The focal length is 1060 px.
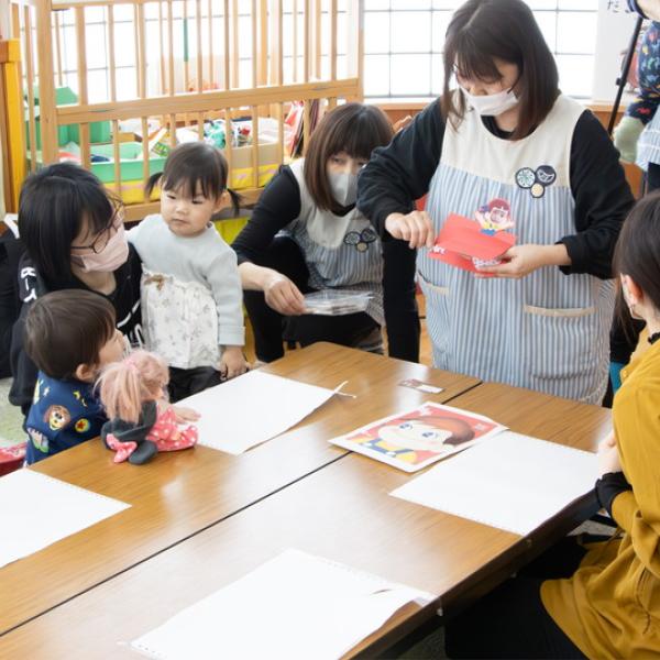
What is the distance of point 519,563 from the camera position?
5.22 feet

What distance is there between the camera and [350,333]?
3.17 m

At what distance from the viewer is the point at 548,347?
246 centimetres

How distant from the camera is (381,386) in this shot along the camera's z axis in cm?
219

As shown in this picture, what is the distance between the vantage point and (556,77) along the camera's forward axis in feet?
7.52

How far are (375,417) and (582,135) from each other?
0.80 m

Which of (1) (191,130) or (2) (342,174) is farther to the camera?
(1) (191,130)

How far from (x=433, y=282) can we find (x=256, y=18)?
1.93m

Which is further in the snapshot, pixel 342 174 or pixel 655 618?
pixel 342 174

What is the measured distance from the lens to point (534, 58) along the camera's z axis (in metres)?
2.23

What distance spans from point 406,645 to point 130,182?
2.63 meters

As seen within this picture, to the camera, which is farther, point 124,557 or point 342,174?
point 342,174

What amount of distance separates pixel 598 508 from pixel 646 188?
1.55 m

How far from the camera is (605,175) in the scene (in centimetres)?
230

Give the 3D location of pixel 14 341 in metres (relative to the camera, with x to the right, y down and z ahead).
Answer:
(-0.70, 0.03, 2.35)

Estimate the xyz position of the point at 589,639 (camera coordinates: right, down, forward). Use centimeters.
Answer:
(39, 46, 159)

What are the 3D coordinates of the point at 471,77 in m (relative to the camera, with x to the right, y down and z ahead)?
(0.30, -0.54, 2.26)

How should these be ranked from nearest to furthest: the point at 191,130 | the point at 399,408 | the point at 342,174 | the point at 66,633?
the point at 66,633 < the point at 399,408 < the point at 342,174 < the point at 191,130

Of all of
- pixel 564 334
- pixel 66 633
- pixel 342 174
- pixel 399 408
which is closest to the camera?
pixel 66 633

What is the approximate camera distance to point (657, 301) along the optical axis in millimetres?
1553

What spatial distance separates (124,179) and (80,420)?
1886mm

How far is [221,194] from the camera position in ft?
8.50

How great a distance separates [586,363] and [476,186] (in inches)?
19.2
